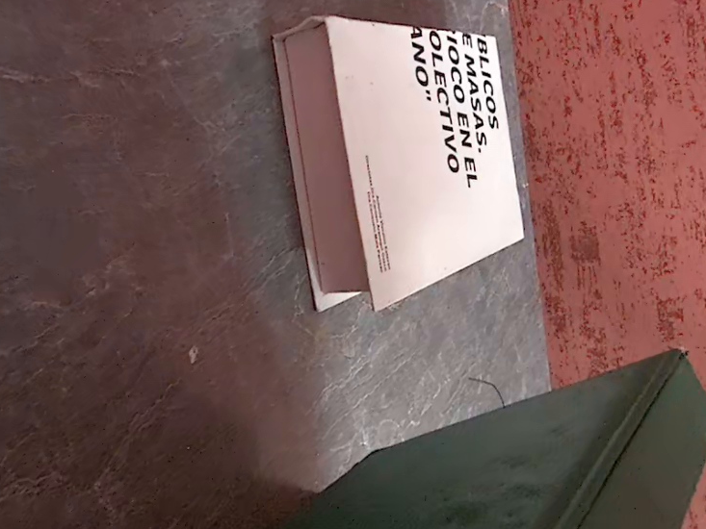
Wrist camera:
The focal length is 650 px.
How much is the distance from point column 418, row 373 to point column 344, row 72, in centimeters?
Just about 22.4 cm.
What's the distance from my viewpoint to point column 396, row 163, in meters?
Approximately 0.393 m.
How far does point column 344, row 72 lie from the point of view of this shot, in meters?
It's 0.356 m away.
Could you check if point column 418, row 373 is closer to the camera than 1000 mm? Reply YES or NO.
YES.
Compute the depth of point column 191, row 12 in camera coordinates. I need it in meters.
Close to 0.325 m.
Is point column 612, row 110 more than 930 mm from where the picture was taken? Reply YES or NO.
NO.
